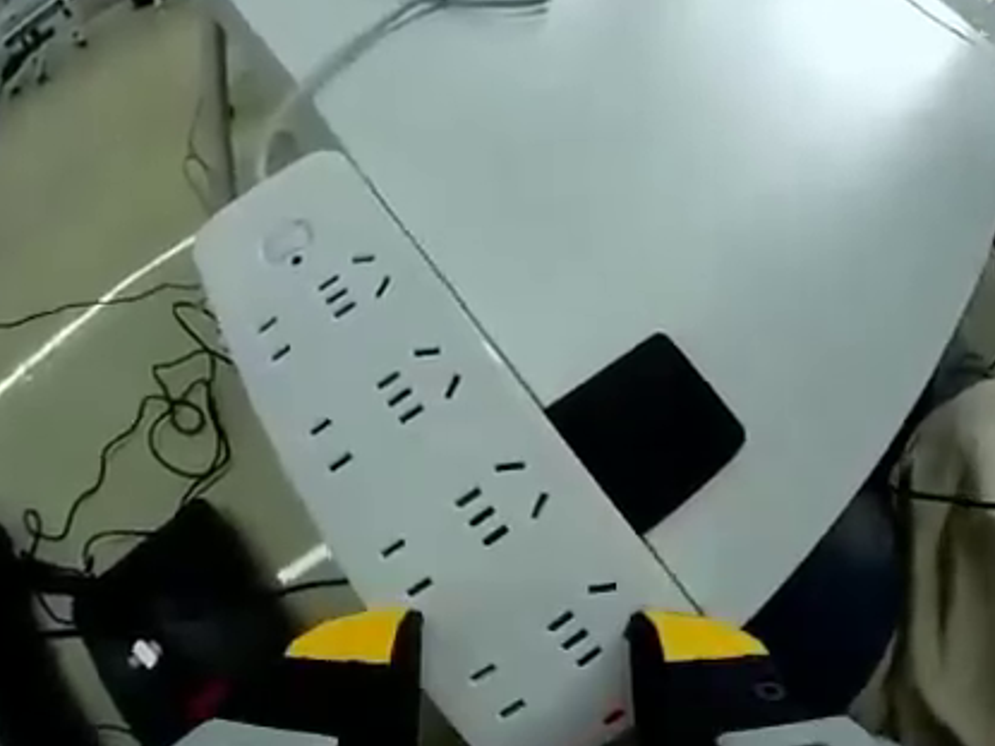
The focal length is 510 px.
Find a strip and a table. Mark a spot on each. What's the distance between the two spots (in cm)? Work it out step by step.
Strip: at (411, 454), depth ≈ 13.8 cm
Table: at (722, 118), depth ≈ 23.6 cm
Gap across the image ≈ 22.1 cm
Depth gap = 23.6 - 13.8 = 9.8 cm
Total distance = √(gap across the image² + depth gap²) = √(22.1² + 9.8²) = 24.2 cm
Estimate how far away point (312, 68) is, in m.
0.228
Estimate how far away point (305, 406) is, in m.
0.143
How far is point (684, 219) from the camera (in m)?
0.199
